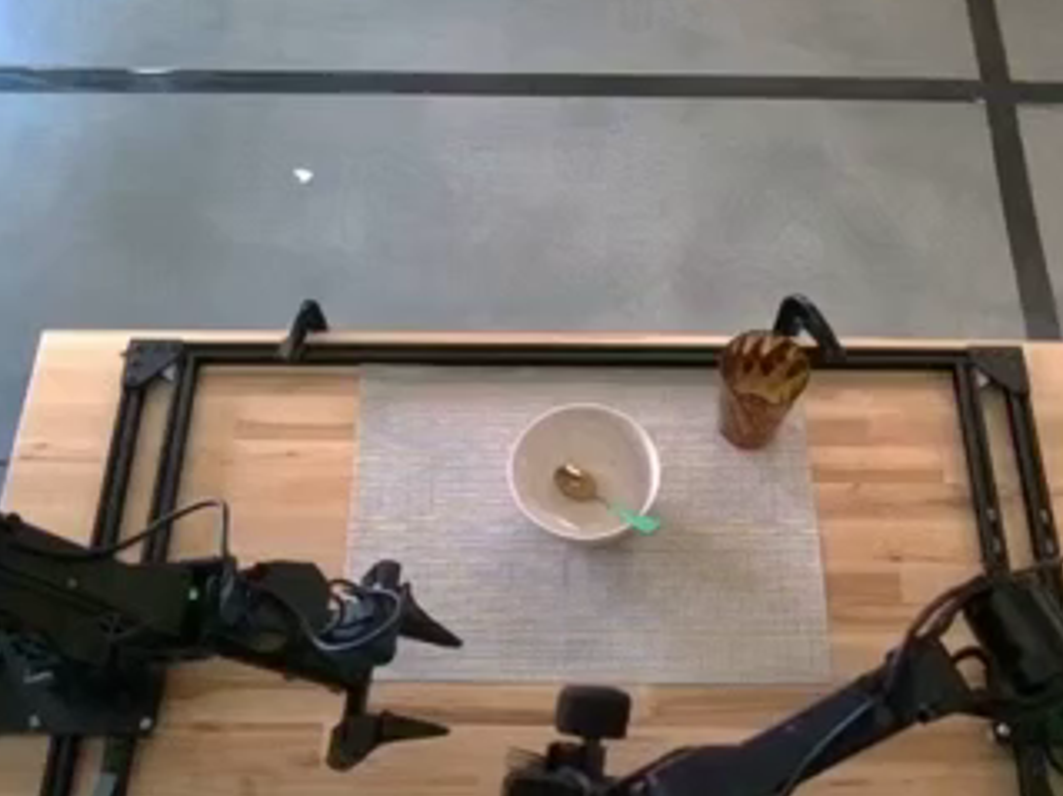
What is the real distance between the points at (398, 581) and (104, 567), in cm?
24.5
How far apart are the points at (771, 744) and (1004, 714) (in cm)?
15.1
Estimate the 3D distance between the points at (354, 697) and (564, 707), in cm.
17.9
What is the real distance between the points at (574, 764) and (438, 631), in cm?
17.8
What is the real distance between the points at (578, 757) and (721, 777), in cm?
18.6
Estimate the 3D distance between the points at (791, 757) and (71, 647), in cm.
59.3
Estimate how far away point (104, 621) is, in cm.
82.0
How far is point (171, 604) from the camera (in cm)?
83.1
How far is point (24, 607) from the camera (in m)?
0.863
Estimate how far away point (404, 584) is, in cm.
94.0
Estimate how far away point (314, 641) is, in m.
0.878
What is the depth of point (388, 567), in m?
0.939
